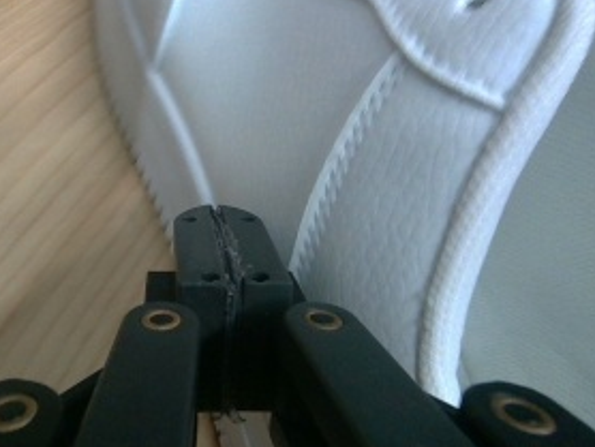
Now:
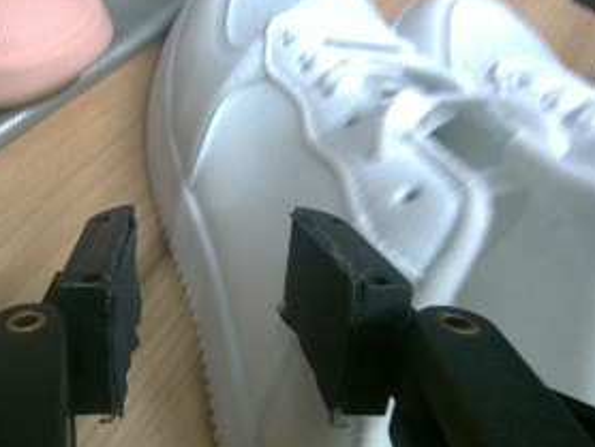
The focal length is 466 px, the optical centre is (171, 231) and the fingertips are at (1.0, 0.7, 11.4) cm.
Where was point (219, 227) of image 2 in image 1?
[198, 108]
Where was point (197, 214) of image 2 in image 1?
[168, 99]
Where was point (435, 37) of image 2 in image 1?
out of view
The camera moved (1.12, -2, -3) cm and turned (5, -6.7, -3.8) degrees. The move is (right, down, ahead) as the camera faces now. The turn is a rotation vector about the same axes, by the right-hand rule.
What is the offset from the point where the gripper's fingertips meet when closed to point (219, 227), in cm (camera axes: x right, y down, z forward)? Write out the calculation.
In image 1: (198, 108)
Lens distortion: small
With the camera's turn undone = (198, 108) rotated by (-5, 6.7, 3.8) degrees = (259, 153)
Parallax in y = 153 − 227 = -74 px
Pixels from centre = 153 − 231 = -78 px
Depth = (focal length × move down − pixels from centre × move ahead) ÷ parallax = (466 × (-2) − (-78) × (-3)) ÷ (-74) = (-932 − 234) ÷ (-74) = -1166 ÷ (-74) = 15.8 cm
Right of the camera = (x − centre x) × depth ÷ focal length = (219 − 171) × 15.8 ÷ 466 = 1.6 cm
Down from the camera = (y − centre y) × depth ÷ focal length = (227 − 231) × 15.8 ÷ 466 = -0.1 cm
From the fingertips = (right, down, depth) − fingertips = (1.6, -0.1, 15.8) − (1.0, 0.7, 11.4) = (0.6, -0.8, 4.4) cm
Is that point where the fingertips would close? no
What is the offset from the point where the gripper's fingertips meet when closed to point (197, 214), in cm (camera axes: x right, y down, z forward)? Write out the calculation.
In image 1: (168, 99)
Lens distortion: small
With the camera's turn undone = (168, 99) rotated by (-5, 6.7, 3.8) degrees = (230, 143)
Parallax in y = 143 − 214 = -71 px
Pixels from centre = 143 − 231 = -88 px
Depth = (focal length × move down − pixels from centre × move ahead) ÷ parallax = (466 × (-2) − (-88) × (-3)) ÷ (-71) = (-932 − 264) ÷ (-71) = -1196 ÷ (-71) = 16.8 cm
Right of the camera = (x − centre x) × depth ÷ focal length = (197 − 171) × 16.8 ÷ 466 = 0.9 cm
Down from the camera = (y − centre y) × depth ÷ focal length = (214 − 231) × 16.8 ÷ 466 = -0.6 cm
From the fingertips = (right, down, depth) − fingertips = (0.9, -0.6, 16.8) − (1.0, 0.7, 11.4) = (-0.1, -1.3, 5.4) cm
Is that point where the fingertips would close? no
